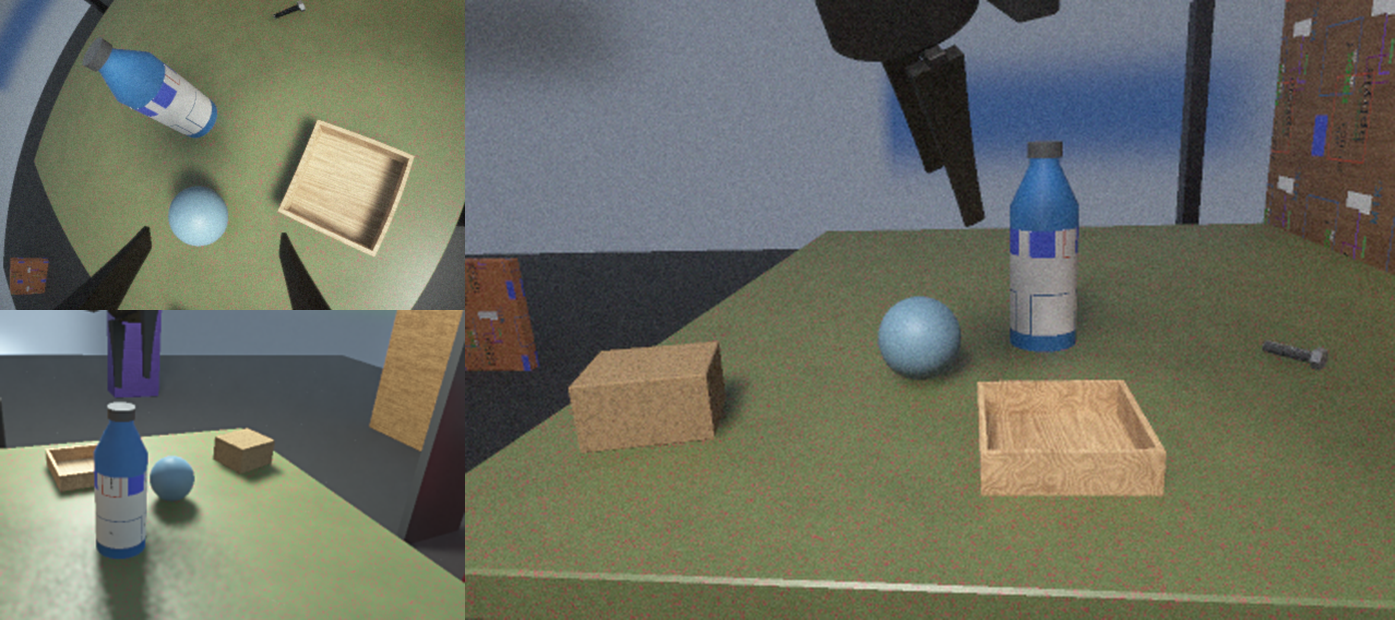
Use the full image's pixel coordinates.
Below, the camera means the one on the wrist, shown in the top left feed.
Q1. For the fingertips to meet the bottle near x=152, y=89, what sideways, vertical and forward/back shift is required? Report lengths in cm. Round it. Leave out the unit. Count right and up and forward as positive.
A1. -7, +9, +12

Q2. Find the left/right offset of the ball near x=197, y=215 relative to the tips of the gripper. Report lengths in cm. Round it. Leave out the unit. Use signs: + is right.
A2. -3

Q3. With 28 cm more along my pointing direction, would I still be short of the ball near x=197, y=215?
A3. nope

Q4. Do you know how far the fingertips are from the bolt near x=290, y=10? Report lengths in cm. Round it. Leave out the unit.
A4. 33

